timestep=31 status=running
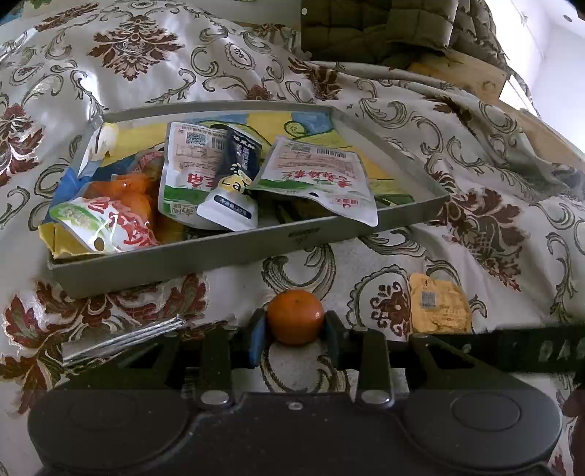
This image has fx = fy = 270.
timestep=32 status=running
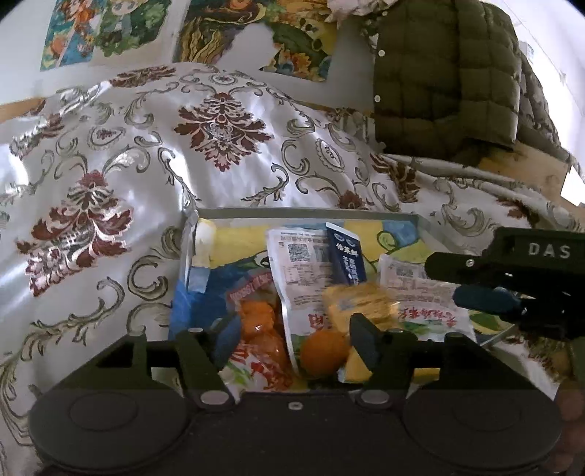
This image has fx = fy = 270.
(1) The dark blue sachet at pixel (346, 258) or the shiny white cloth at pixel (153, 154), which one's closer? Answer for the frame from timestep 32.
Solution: The dark blue sachet.
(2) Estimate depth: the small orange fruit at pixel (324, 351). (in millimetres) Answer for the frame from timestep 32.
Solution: About 172 mm.
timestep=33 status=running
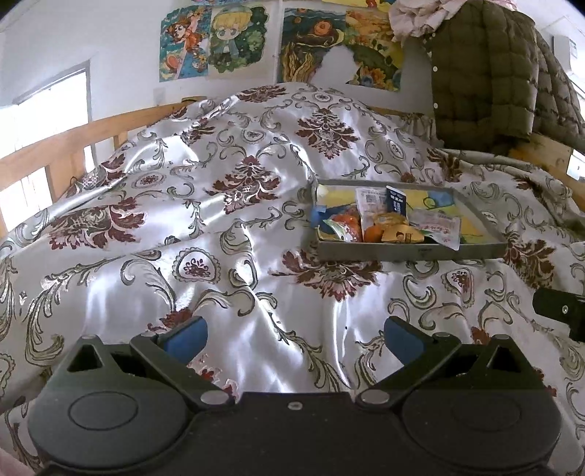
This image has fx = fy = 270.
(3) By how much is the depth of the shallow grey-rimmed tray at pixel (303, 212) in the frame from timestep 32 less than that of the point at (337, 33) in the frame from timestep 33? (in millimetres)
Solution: 496 mm.
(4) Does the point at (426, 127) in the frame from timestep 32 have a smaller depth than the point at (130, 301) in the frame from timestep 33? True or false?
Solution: False.
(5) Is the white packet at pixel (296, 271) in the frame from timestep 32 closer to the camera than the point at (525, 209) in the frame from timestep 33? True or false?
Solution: True.
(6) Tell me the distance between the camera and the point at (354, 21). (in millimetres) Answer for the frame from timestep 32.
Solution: About 661 mm.
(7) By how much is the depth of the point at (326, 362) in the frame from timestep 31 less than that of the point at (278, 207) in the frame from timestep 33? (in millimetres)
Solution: 391 mm.
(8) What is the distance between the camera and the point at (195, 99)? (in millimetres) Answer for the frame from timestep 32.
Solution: About 423 mm.
